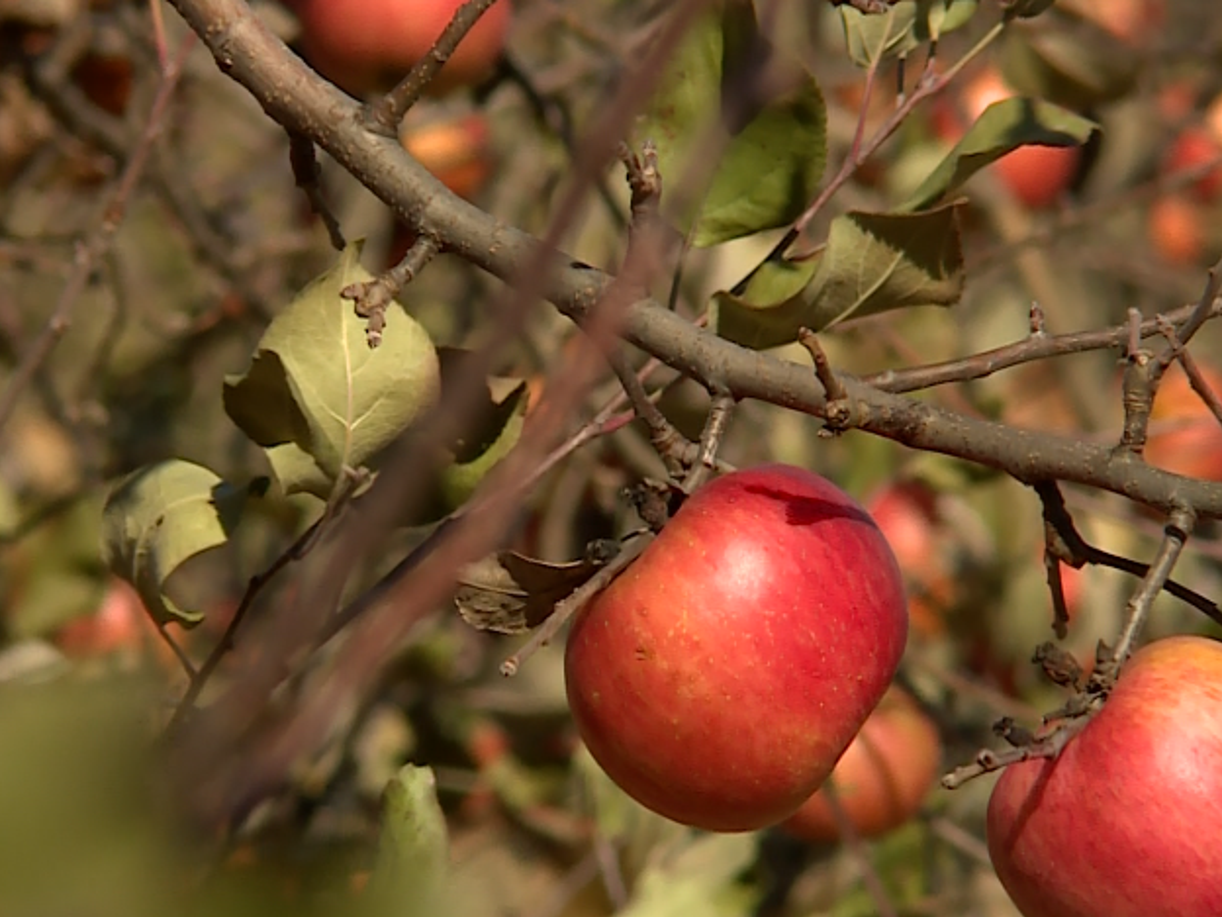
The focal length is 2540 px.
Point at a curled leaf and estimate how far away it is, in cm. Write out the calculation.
Position in the image: (167, 530)
Endpoints: (140, 598), (200, 465)
Apparent size = √((200 - 140)² + (598 - 465)²) = 146 px
Real size ≈ 2.9 cm
Distance from the camera = focal length · real size / apparent size = 2540 · 2.9 / 146 = 50.5 cm
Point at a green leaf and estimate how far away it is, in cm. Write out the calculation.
Position in the image: (852, 277)
Endpoints: (715, 328), (962, 236)
Apparent size = √((962 - 715)² + (328 - 236)²) = 264 px
Real size ≈ 5.1 cm
Distance from the camera = focal length · real size / apparent size = 2540 · 5.1 / 264 = 49.1 cm
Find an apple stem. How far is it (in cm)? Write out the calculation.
Position in the image: (1152, 584)
Endpoints: (1107, 682), (1189, 506)
Apparent size = √((1189 - 1107)² + (682 - 506)²) = 194 px
Real size ≈ 3.5 cm
Distance from the camera = focal length · real size / apparent size = 2540 · 3.5 / 194 = 45.8 cm
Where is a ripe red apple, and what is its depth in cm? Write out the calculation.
Position in the image: (741, 649)
Endpoints: (635, 798), (846, 496)
Apparent size = √((846 - 635)² + (798 - 496)²) = 368 px
Real size ≈ 6.9 cm
Distance from the camera = focal length · real size / apparent size = 2540 · 6.9 / 368 = 47.6 cm
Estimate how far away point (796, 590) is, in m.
0.474
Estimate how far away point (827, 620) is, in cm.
47.8
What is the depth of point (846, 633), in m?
0.480
